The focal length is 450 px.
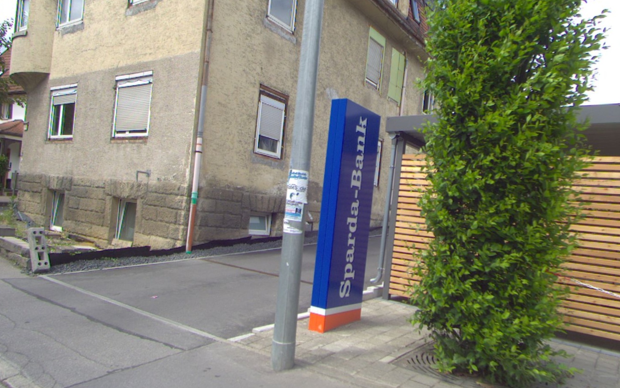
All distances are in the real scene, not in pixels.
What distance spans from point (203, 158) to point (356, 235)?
571 centimetres

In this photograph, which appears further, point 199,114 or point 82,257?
point 199,114

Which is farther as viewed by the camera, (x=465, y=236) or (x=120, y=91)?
(x=120, y=91)

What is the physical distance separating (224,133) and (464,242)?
763 cm

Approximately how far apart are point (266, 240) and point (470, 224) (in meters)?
8.26

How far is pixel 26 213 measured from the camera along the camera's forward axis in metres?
14.3

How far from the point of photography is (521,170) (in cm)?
365

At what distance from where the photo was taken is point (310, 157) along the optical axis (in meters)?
3.92

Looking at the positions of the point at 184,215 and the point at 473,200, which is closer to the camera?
the point at 473,200

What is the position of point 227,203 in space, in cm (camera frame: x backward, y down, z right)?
(-1063, 23, -193)

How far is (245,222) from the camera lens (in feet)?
36.5

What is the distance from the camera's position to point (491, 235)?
382 centimetres

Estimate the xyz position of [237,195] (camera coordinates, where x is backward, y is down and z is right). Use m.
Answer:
(-10.88, 0.03, -1.73)

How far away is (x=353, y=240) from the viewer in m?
5.17

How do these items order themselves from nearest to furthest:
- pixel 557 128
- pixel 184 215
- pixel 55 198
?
1. pixel 557 128
2. pixel 184 215
3. pixel 55 198

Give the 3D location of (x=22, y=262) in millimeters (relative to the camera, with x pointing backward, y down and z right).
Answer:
(-7400, 1075, -4653)

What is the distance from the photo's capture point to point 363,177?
17.5 ft

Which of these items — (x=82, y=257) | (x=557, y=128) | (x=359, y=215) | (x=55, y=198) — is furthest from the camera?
(x=55, y=198)

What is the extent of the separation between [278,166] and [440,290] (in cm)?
846

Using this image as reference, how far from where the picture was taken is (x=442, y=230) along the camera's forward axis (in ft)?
13.1

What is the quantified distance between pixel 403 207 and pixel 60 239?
9.99 meters

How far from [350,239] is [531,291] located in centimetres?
201

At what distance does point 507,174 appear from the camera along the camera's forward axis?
364cm
